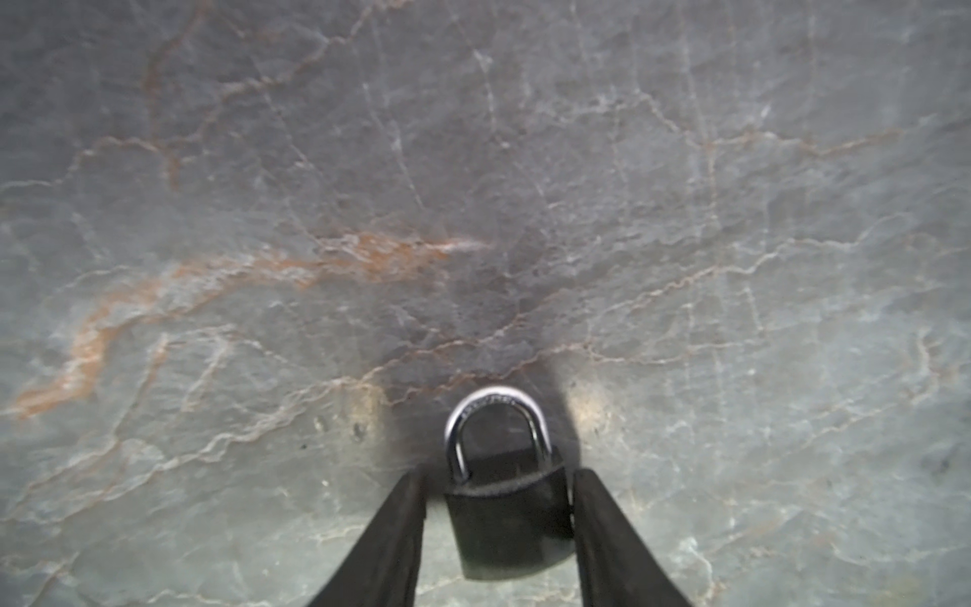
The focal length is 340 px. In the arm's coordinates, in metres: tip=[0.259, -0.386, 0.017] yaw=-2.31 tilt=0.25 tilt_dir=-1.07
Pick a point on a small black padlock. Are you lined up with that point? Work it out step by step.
Small black padlock: at (507, 520)
Going straight down, the gripper lands at: (488, 496)
Error right in the picture ≈ 0.004 m
Error up in the picture ≈ 0.001 m
Picture right, in the arm's axes = (cos(yaw), sin(yaw)) = (cos(-2.31), sin(-2.31)) = (-0.674, -0.739)
Picture up, in the arm's axes = (-sin(yaw), cos(yaw)) = (0.739, -0.674)
Move = error right · picture right + error up · picture up = 0.004 · (-0.674, -0.739) + 0.001 · (0.739, -0.674) = (-0.002, -0.004) m
Goal = tip + move = (0.259, -0.386) + (-0.002, -0.004) = (0.257, -0.390) m
Distance to move = √((-0.002)² + (-0.004)²) = 0.004 m
Lined up (within 0.02 m)? 0.004 < 0.02, so yes
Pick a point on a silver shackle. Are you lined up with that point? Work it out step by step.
Silver shackle: at (493, 420)
Going straight down, the gripper lands at: (488, 496)
Error right in the picture ≈ 0.002 m
Error up in the picture ≈ 0.019 m
Picture right, in the arm's axes = (cos(yaw), sin(yaw)) = (cos(-2.31), sin(-2.31)) = (-0.674, -0.739)
Picture up, in the arm's axes = (-sin(yaw), cos(yaw)) = (0.739, -0.674)
Move = error right · picture right + error up · picture up = 0.002 · (-0.674, -0.739) + 0.019 · (0.739, -0.674) = (0.013, -0.014) m
Goal = tip + move = (0.259, -0.386) + (0.013, -0.014) = (0.272, -0.400) m
Distance to move = √(0.013² + (-0.014)²) = 0.019 m
Lined up (within 0.02 m)? 0.019 < 0.02, so yes
